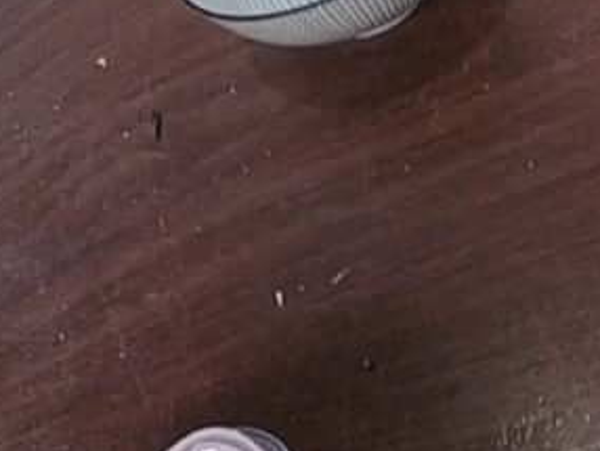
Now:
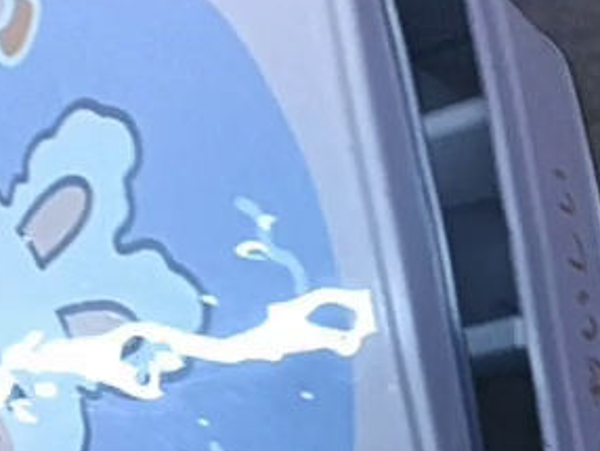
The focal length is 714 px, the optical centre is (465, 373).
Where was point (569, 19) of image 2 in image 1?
out of view
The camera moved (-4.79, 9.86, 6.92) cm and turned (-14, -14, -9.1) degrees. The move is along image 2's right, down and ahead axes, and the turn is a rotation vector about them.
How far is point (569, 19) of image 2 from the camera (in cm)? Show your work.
Same point in image 1: out of view, so can't triangulate
Depth ≈ 17.3 cm
